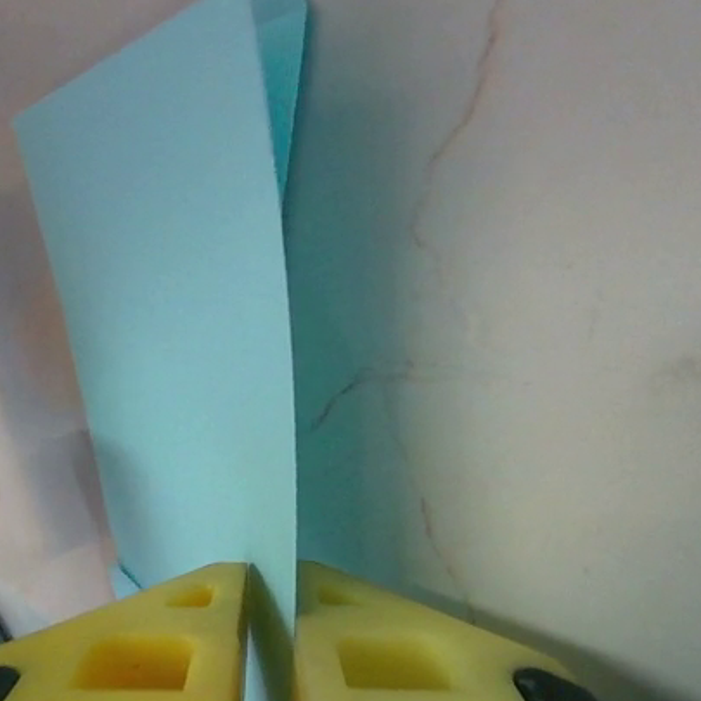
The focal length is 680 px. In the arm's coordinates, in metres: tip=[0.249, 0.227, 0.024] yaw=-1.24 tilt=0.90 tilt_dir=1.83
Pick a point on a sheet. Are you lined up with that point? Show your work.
Sheet: at (175, 321)
Where the gripper would land, going straight down: (266, 596)
Offset right in the picture ≈ -0.041 m
Offset up in the picture ≈ 0.026 m
Picture right, in the arm's axes = (cos(yaw), sin(yaw)) = (cos(-1.24), sin(-1.24)) = (0.325, -0.946)
Picture up, in the arm's axes = (-sin(yaw), cos(yaw)) = (0.946, 0.325)
Move = offset right * picture right + offset up * picture up = -0.041 * (0.325, -0.946) + 0.026 * (0.946, 0.325) = (0.011, 0.047) m
New position = tip + move = (0.249, 0.227) + (0.011, 0.047) = (0.260, 0.274) m
Length of the move = sqrt(0.011^2 + 0.047^2) = 0.048 m
Lined up (within 0.02 m)? 0.048 >= 0.02, so no
